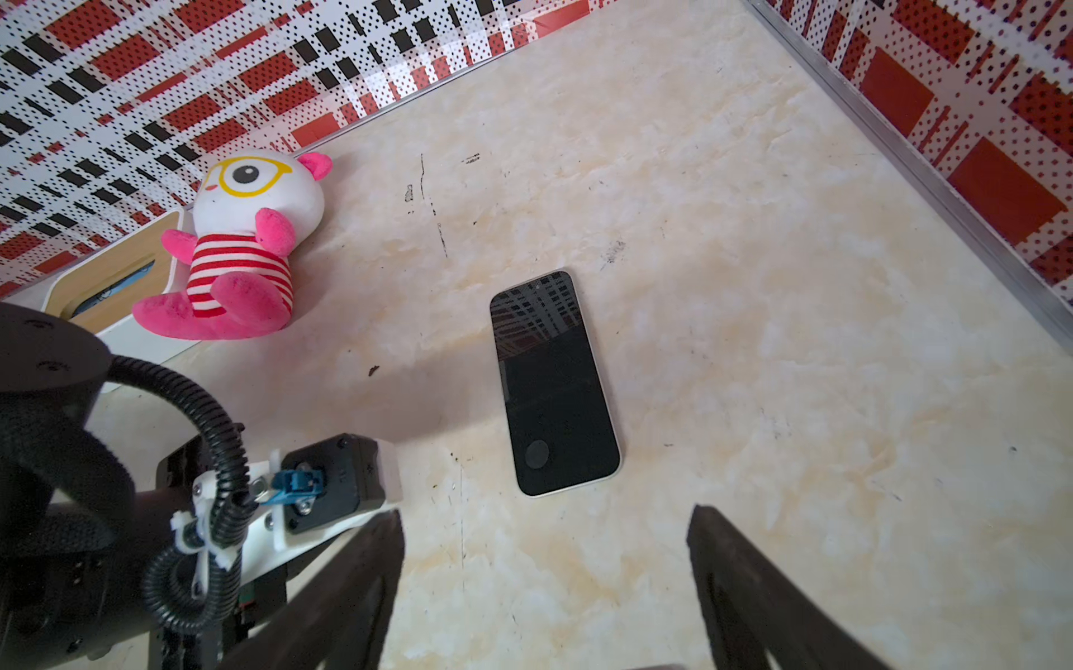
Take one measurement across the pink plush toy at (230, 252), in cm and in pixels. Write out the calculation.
Real size ≈ 17.8 cm
Endpoints: (203, 339), (262, 150)
Size in pixels = sqrt((262 - 203)^2 + (339 - 150)^2) = 198 px
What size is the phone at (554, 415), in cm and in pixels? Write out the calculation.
Real size ≈ 15.0 cm
Endpoints: (519, 285), (574, 486)
Size in pixels = sqrt((574 - 519)^2 + (486 - 285)^2) = 208 px
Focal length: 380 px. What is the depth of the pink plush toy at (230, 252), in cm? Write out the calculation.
Distance from the camera = focal length * real size / size in pixels = 380 * 17.8 / 198 = 34.2 cm
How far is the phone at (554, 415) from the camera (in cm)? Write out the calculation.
Distance from the camera = focal length * real size / size in pixels = 380 * 15.0 / 208 = 27.4 cm
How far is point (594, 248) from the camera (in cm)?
31.5
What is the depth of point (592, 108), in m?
0.383
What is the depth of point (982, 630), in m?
0.173
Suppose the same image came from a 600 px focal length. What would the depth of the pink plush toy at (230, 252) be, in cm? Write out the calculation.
Distance from the camera = focal length * real size / size in pixels = 600 * 17.8 / 198 = 53.9 cm
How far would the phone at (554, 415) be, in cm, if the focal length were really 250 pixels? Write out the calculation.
Distance from the camera = focal length * real size / size in pixels = 250 * 15.0 / 208 = 18.0 cm
